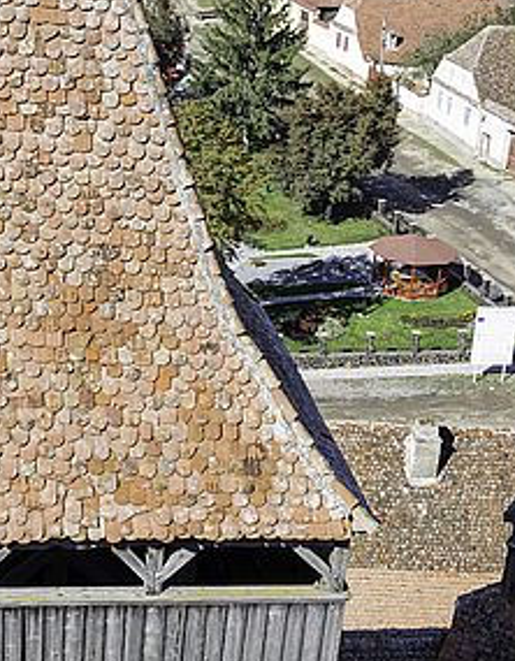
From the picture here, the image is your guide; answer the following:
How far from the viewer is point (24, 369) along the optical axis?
9.87 m

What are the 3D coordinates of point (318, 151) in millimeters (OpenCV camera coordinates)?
(2285, -6690, 49337)

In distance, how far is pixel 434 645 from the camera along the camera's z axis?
832 inches

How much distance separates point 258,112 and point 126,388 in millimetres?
46711

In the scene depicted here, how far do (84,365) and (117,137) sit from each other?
1.76 metres

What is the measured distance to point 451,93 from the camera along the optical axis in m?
64.0

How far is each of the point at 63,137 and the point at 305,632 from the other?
4.40m

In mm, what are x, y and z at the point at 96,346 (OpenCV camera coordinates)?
(-1233, 125, 9993)

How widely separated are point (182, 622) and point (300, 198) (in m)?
41.3

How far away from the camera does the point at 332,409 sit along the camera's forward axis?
3591cm

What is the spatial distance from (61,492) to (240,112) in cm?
4765

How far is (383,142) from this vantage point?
5042cm

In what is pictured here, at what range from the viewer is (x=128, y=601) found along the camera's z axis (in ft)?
34.2

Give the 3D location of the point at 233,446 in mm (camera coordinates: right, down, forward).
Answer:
(-191, 894, 10182)

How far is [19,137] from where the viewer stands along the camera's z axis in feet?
32.4

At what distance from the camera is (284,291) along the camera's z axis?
43.5 m

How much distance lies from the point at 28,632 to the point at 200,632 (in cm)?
138

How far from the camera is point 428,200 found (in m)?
54.6

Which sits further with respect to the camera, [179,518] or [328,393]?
[328,393]

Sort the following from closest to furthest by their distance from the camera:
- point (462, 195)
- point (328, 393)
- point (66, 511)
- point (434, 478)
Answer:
point (66, 511) < point (434, 478) < point (328, 393) < point (462, 195)

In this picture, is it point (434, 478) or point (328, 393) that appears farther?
point (328, 393)

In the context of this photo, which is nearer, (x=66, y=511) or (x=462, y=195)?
(x=66, y=511)

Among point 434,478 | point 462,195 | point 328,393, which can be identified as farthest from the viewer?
point 462,195
